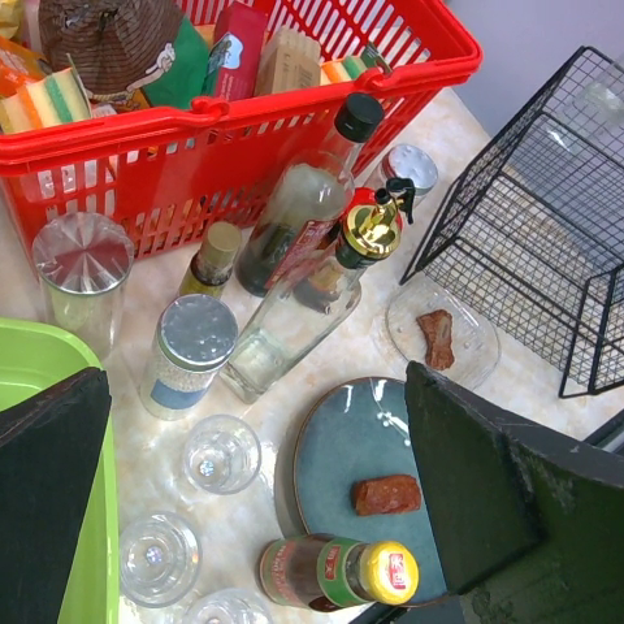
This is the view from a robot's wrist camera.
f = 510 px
Q: If a robot told to pick up whichever of the metal lid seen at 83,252 or the yellow-capped sauce bottle seen at 320,572 is on the right grabbed the wrong one, which did it grab?
A: the metal lid
Q: Consider two statements: the metal lid is to the right of the yellow-capped sauce bottle seen at 320,572, and the metal lid is to the left of the yellow-capped sauce bottle seen at 320,572. Which statement fails, the first claim or the second claim?
A: the first claim
